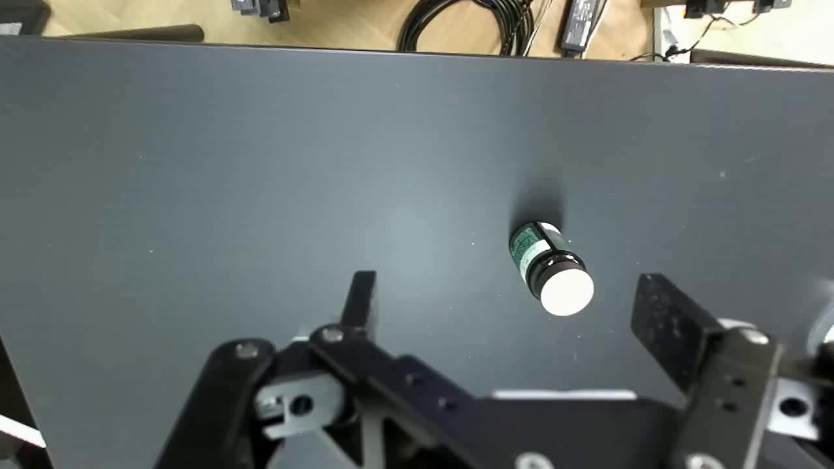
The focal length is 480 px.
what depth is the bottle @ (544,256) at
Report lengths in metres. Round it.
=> 0.51 metres
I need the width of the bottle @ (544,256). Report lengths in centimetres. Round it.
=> 6 centimetres
